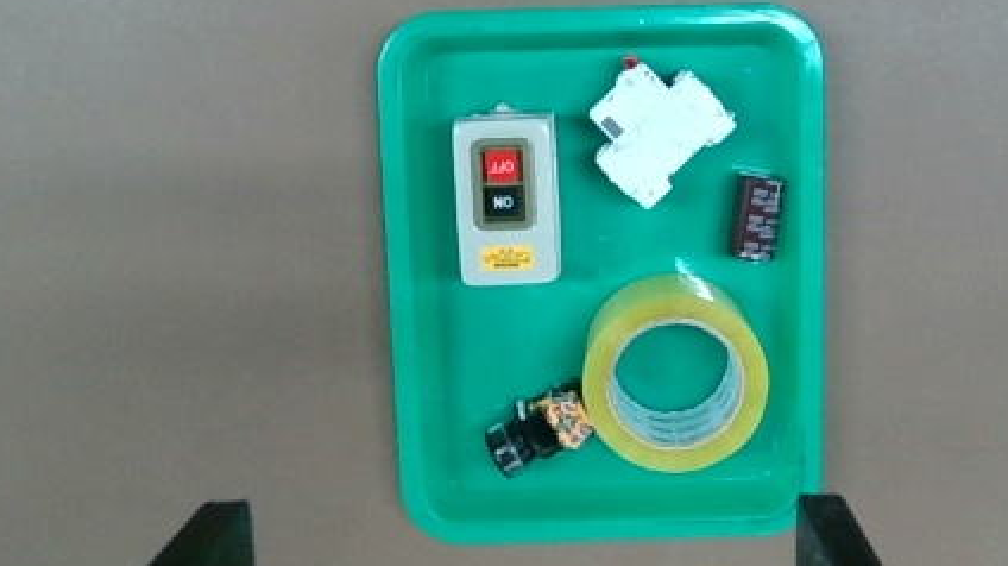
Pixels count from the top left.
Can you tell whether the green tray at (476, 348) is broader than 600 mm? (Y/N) N
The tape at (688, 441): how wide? 10.8 cm
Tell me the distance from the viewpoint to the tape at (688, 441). 55.5 cm
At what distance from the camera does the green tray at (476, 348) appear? 59.1 cm
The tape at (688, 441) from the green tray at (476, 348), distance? 14.5 cm
